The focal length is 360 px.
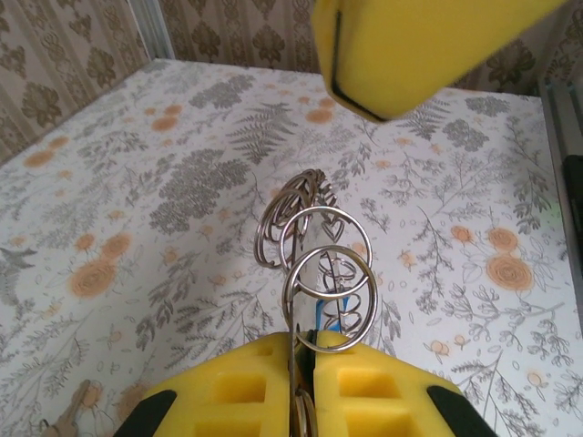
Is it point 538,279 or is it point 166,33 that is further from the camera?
point 166,33

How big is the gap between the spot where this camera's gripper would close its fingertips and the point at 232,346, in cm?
21.9

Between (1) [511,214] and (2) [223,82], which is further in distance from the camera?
(2) [223,82]

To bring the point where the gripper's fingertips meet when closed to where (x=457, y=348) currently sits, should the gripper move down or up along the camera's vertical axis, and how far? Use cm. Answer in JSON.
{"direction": "down", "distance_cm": 6.8}

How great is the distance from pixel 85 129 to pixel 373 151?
0.442 meters

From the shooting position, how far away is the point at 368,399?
0.202 feet

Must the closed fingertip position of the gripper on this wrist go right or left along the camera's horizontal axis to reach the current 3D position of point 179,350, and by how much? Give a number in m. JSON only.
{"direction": "left", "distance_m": 0.098}

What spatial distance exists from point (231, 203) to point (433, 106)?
0.338 m

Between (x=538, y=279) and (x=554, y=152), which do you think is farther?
(x=554, y=152)

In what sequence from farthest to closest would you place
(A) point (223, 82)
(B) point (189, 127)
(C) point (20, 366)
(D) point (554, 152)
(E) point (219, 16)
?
(E) point (219, 16) > (A) point (223, 82) > (B) point (189, 127) > (D) point (554, 152) > (C) point (20, 366)

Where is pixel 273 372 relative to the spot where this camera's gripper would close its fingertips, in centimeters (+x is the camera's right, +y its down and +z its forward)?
(-0.6, -0.4, -2.4)

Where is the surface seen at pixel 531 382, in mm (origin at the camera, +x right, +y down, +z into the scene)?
(175, 121, 259)

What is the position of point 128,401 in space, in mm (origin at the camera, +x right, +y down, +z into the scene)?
(-127, 140, 269)

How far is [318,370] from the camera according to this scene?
0.232 ft

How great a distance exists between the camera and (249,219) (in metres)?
0.394

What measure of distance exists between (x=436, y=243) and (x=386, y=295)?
8.2cm

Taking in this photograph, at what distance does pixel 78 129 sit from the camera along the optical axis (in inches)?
21.75

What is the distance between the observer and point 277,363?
0.074 meters

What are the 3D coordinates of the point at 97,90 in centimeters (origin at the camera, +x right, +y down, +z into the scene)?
(-37.3, -24.2, 66.3)

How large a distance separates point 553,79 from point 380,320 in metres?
0.512

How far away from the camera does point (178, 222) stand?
0.398 meters

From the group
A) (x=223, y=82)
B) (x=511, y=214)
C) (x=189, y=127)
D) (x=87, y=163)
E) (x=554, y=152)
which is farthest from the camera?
(x=223, y=82)

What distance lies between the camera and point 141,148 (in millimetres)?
504

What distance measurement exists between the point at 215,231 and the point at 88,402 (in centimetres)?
18.7

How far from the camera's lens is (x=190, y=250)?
36.9 centimetres

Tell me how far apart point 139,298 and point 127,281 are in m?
0.026

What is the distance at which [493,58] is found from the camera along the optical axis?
0.557m
